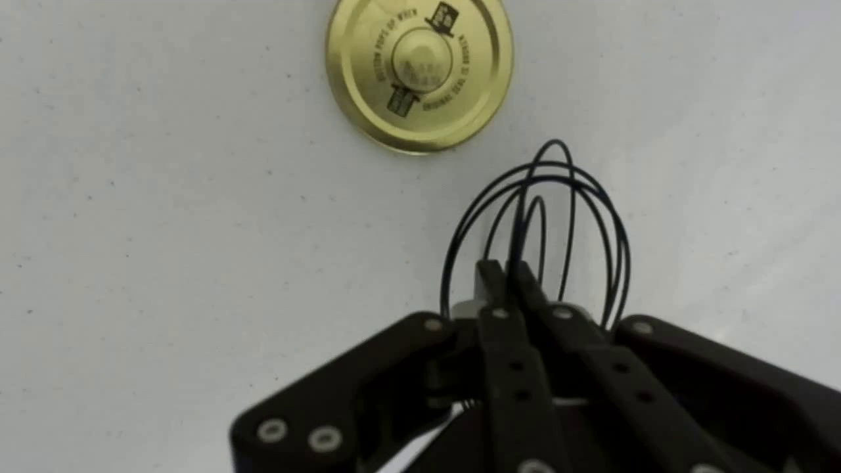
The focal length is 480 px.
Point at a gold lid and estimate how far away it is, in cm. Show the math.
Location: (420, 134)
Endpoints: (328, 77), (511, 77)
Apparent span = 511 - 328 = 183 px
Actual span ≈ 6.4 cm
Depth = focal length * actual span / apparent span = 480 * 6.4 / 183 = 16.8 cm
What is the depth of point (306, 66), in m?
0.17
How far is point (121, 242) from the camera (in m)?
0.18
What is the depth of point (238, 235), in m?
0.18
